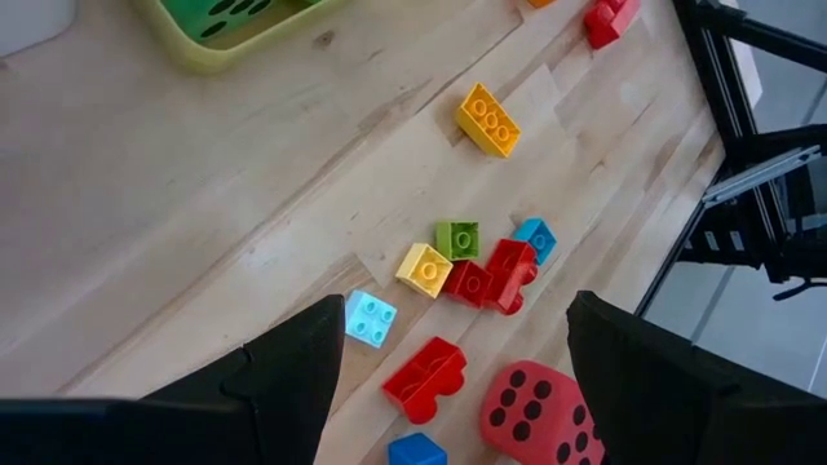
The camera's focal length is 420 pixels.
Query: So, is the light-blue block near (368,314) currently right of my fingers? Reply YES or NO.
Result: NO
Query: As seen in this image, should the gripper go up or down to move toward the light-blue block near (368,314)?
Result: down
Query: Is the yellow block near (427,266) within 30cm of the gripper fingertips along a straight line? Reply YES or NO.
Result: YES
